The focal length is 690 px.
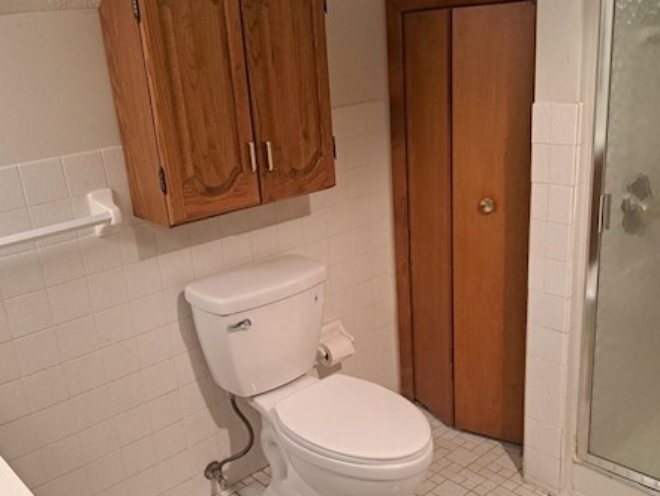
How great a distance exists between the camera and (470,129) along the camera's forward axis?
7.61ft

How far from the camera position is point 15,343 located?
1.79m

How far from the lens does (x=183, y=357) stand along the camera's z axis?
215 cm

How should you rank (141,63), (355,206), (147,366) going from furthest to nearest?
(355,206)
(147,366)
(141,63)

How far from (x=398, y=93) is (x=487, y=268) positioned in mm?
686

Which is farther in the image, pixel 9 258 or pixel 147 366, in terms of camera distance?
pixel 147 366

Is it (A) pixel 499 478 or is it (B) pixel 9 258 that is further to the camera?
(A) pixel 499 478

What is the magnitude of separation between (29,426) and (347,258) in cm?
122

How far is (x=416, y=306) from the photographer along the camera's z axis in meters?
2.70

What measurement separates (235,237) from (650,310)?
1240mm

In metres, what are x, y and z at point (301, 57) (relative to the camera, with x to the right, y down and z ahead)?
(-0.08, -0.54, 2.01)

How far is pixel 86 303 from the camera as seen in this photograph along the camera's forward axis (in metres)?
1.91

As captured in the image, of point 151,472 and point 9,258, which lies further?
point 151,472

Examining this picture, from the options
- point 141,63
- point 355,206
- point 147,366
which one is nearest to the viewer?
point 141,63

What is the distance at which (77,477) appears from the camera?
1972 mm

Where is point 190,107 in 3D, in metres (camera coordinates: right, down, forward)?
(-0.36, -0.36, 1.79)

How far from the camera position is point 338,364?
2.62 meters

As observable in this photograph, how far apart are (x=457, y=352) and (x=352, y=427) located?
0.84 meters

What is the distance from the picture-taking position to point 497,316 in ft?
7.98

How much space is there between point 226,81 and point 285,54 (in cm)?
22

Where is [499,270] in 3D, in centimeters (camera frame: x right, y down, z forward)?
(57, 8, 238)

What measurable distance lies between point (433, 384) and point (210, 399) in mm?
933

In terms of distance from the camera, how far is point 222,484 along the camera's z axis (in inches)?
92.5
